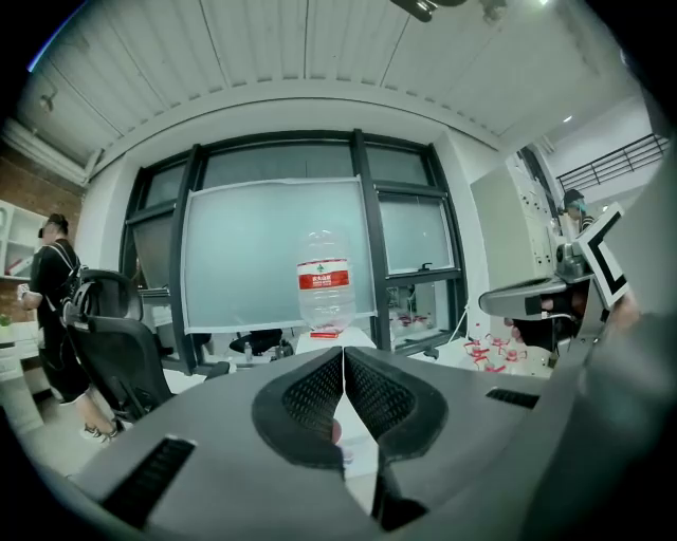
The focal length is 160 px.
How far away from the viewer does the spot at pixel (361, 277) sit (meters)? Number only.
1.275

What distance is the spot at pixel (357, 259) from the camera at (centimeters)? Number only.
127.7

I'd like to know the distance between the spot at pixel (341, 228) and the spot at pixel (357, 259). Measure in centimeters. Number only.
28.1

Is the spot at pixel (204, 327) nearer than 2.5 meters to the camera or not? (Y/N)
Y

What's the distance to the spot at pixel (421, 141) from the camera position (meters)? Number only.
1.430

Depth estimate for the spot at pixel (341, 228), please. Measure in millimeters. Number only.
1272

